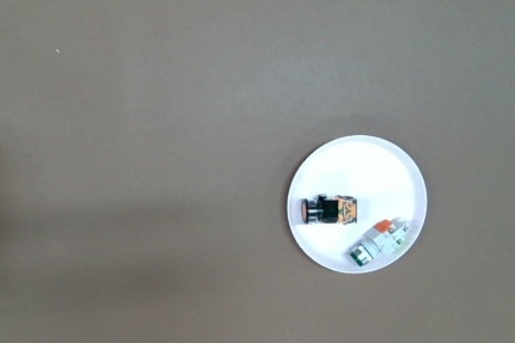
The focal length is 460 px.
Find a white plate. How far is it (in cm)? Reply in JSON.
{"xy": [367, 169], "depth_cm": 61.9}
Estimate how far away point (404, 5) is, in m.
0.593
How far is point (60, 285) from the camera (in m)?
0.650
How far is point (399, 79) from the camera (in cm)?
60.6
